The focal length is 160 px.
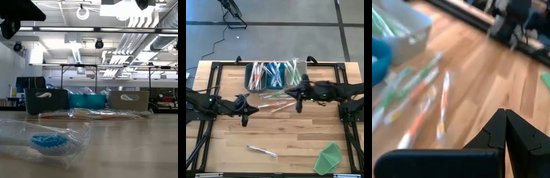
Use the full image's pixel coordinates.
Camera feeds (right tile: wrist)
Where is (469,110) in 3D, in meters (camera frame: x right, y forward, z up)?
(0.021, 0.368, -0.049)

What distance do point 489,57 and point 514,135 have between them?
0.487 metres

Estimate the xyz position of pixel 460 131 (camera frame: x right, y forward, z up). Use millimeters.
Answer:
(1, 328, -87)

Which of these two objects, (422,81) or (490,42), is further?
(490,42)

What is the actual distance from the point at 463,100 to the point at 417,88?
10.4 cm

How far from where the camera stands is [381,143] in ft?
0.929

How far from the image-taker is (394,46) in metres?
0.354

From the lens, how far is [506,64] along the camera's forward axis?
20.91 inches

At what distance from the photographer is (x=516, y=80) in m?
0.490

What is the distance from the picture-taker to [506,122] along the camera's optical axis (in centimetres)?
8.2

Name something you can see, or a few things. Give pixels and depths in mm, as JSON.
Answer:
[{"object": "loose toothbrushes", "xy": [419, 120], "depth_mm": 323}]

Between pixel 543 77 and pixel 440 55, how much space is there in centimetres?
36.2

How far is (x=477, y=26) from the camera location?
2.080ft

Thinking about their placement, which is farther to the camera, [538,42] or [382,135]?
[538,42]

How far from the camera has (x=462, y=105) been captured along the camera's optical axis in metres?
0.374

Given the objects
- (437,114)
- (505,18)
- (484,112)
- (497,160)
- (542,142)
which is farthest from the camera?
(505,18)

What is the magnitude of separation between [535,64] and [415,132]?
49.6cm

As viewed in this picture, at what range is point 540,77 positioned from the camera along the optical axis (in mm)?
540
